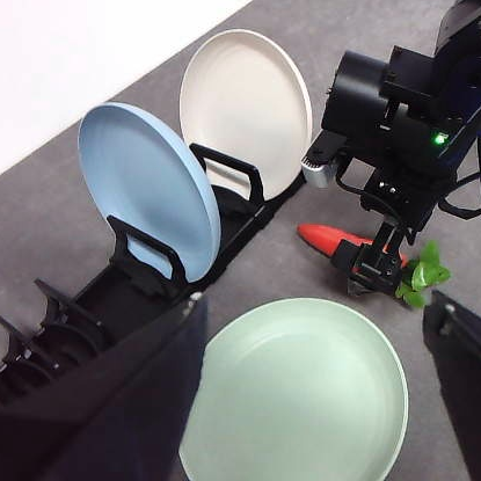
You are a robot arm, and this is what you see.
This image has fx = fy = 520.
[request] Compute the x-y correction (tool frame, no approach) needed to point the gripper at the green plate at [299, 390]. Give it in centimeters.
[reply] left 1.7 centimetres, down 25.6 centimetres
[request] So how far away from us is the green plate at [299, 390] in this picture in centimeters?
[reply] approximately 48.1 centimetres
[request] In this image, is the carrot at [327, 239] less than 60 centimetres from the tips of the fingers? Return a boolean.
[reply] true
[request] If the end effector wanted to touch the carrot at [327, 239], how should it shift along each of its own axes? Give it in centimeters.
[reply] right 1.0 centimetres, down 16.6 centimetres, forward 41.1 centimetres
